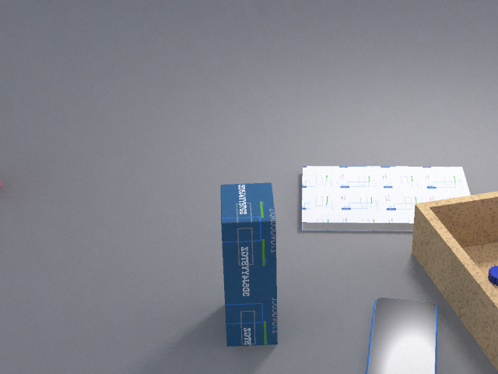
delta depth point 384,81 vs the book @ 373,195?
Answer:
1.3 feet
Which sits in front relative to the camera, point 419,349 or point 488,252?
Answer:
Point 419,349
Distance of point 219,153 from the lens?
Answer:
5.1 feet
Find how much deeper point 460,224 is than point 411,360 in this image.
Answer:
0.6 feet
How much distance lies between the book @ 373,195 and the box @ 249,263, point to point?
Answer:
1.2 feet
